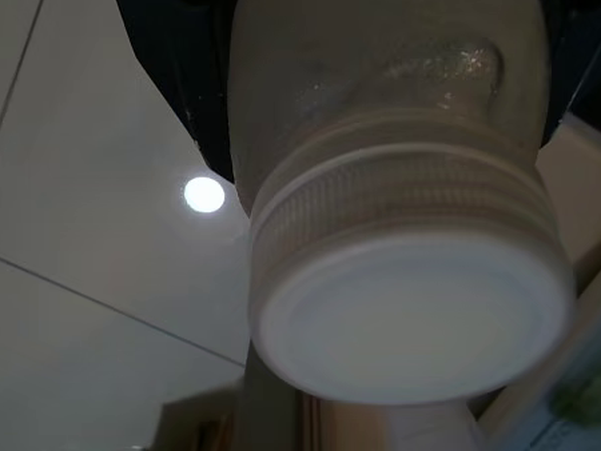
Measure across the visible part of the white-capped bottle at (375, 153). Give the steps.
Physical span ≈ 4.0 cm
Opposite edges: (234, 168), (541, 136)
Span in pixels = √((541 − 234)² + (168 − 136)²) = 309 px
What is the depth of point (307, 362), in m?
0.067
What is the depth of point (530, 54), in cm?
6.7
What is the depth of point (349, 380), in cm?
7.1
